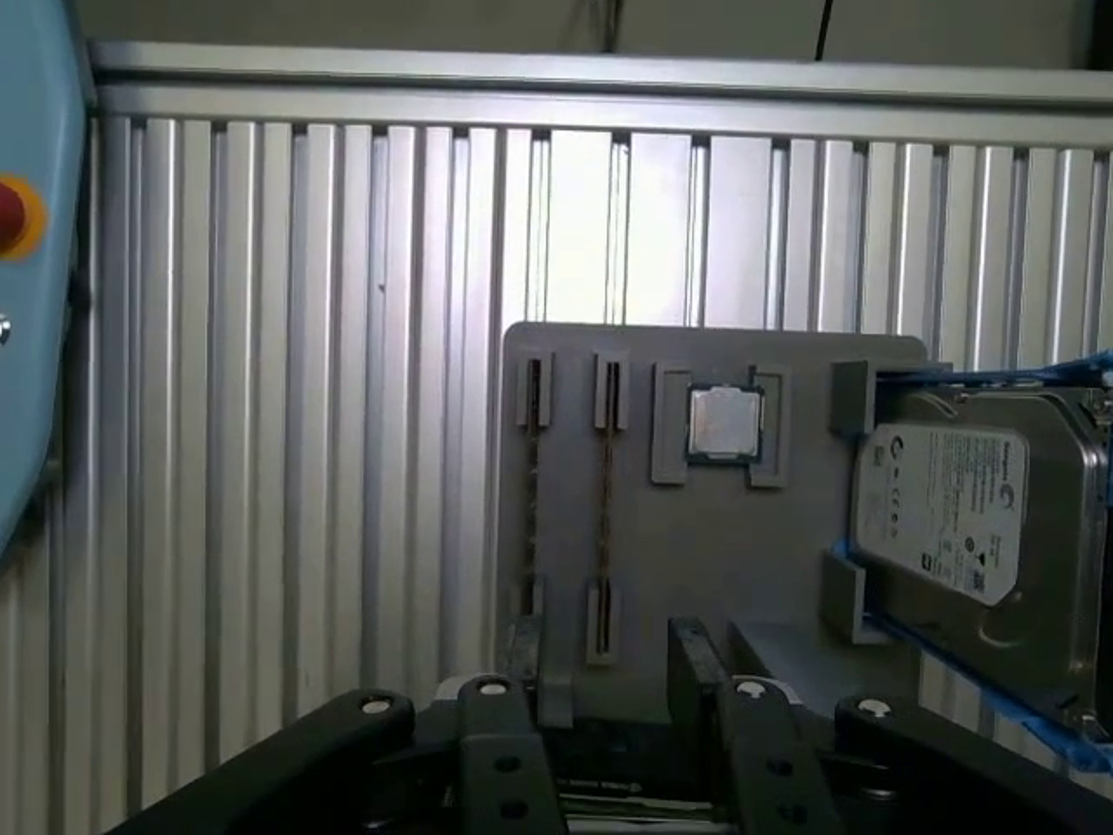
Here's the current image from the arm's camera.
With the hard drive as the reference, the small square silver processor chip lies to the left in the picture.
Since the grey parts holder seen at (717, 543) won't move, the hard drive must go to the left in the image to meet it.
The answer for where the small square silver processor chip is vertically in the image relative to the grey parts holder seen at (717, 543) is up.
